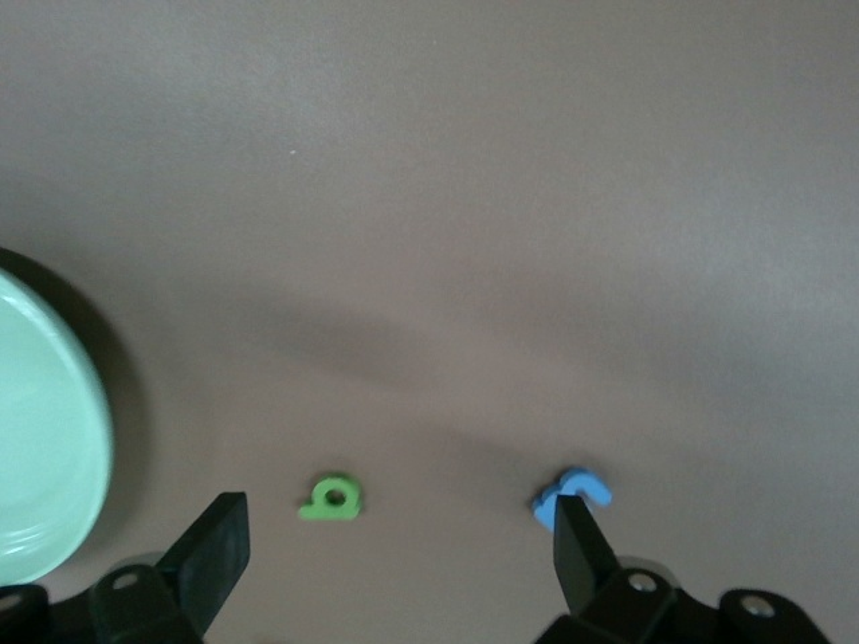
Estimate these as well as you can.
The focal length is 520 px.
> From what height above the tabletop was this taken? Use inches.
Around 9.9 inches
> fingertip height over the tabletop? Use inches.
Around 4.2 inches
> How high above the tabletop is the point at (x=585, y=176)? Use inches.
Around 0.0 inches
